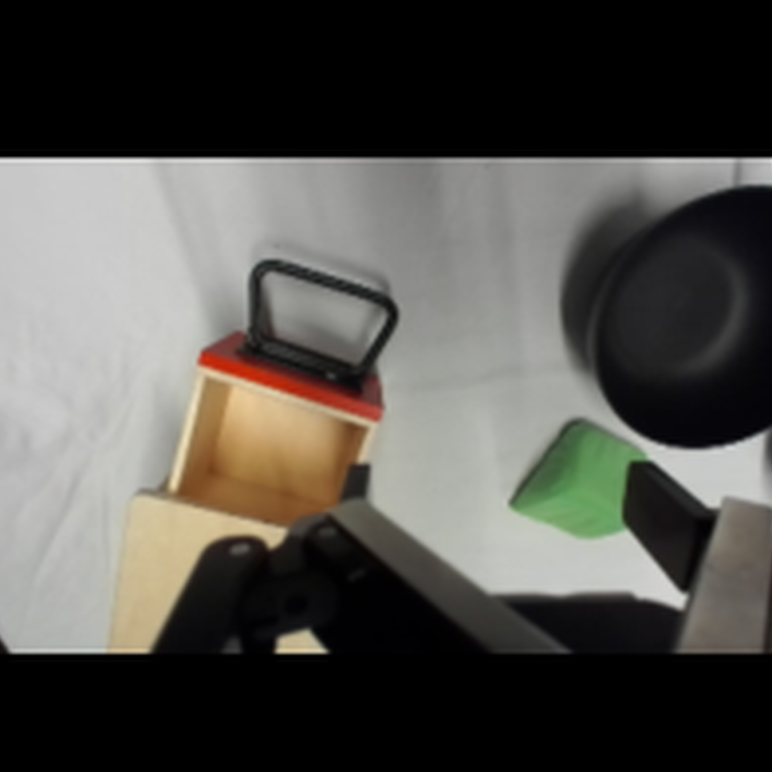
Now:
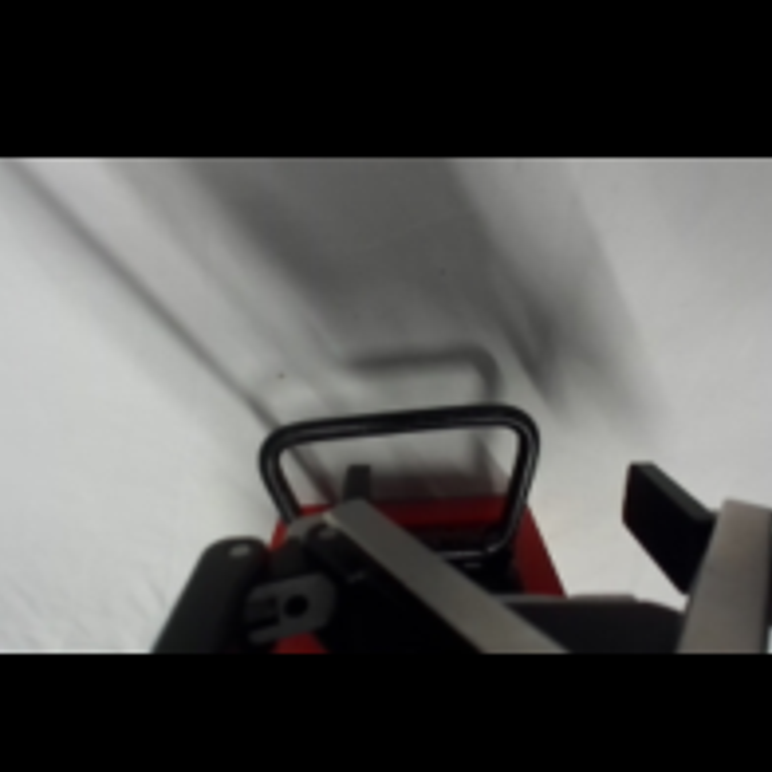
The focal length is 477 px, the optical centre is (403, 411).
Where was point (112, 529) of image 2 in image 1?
[125, 303]
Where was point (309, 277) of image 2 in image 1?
[316, 203]
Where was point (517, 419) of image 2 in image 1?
[390, 307]
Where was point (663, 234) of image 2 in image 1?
[486, 258]
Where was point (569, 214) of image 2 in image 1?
[447, 229]
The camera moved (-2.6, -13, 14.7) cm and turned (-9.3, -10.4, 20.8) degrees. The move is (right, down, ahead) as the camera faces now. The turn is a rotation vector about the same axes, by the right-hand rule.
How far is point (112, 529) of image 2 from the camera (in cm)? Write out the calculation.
Match in image 1: (125, 303)
Lens distortion: small
With the camera's turn undone = (125, 303) rotated by (9.3, 10.4, -20.8) degrees = (191, 320)
Disparity in y = 320 - 529 = -209 px
Pixels from centre = 320 - 411 = -91 px
Depth = (focal length × move down - pixels from centre × move ahead) / disparity = (477 × (-13) - (-91) × 14.7) / (-209) = (-6201 - (-1337.7)) / (-209) = -4863.3 / (-209) = 23.3 cm
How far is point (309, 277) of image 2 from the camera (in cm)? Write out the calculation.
Match in image 1: (316, 203)
Lens distortion: small
With the camera's turn undone = (316, 203) rotated by (9.3, 10.4, -20.8) degrees = (313, 146)
Disparity in y = 146 - 277 = -131 px
Pixels from centre = 146 - 411 = -265 px
Depth = (focal length × move down - pixels from centre × move ahead) / disparity = (477 × (-13) - (-265) × 14.7) / (-131) = (-6201 - (-3895.5)) / (-131) = -2305.5 / (-131) = 17.6 cm
